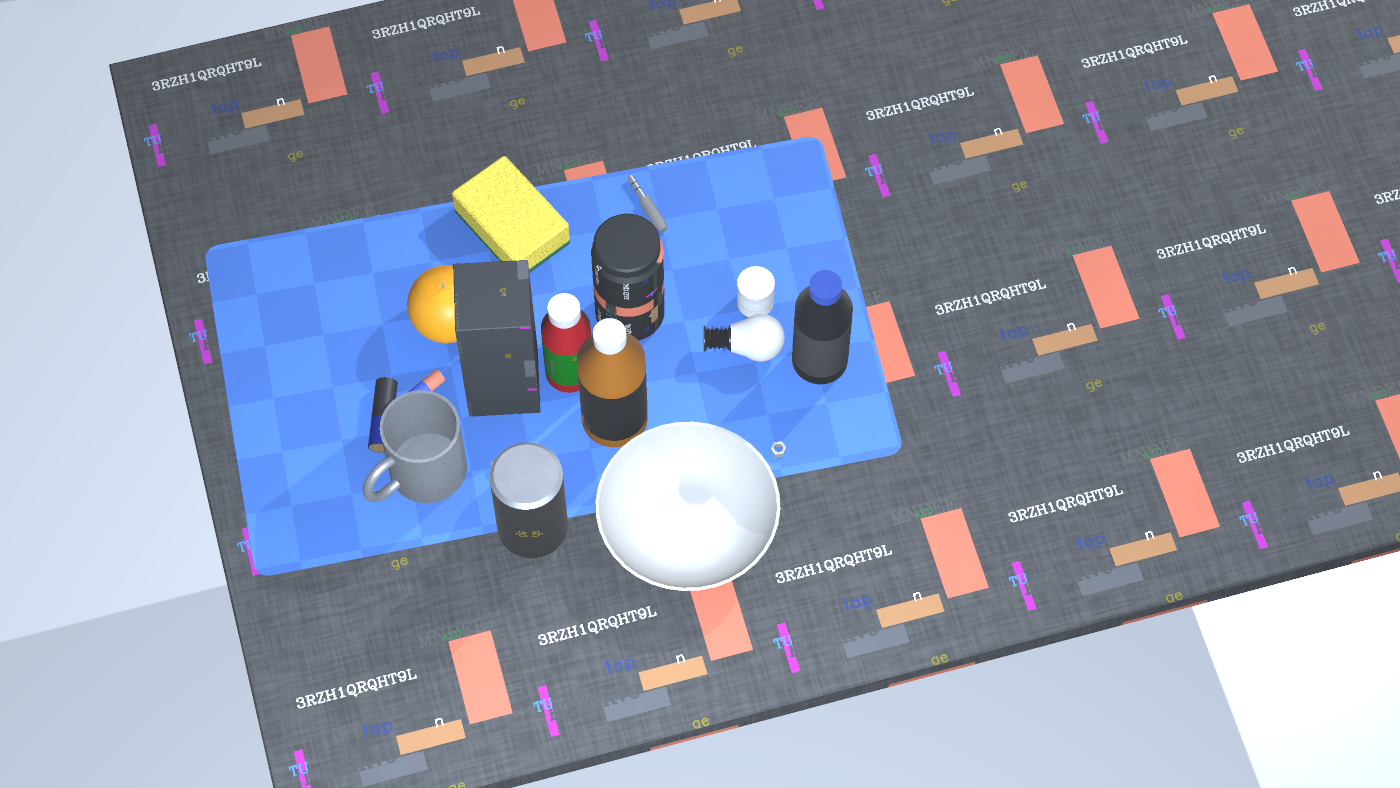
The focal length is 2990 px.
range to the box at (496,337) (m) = 2.7
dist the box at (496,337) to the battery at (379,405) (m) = 0.2
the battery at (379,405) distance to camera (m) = 2.8
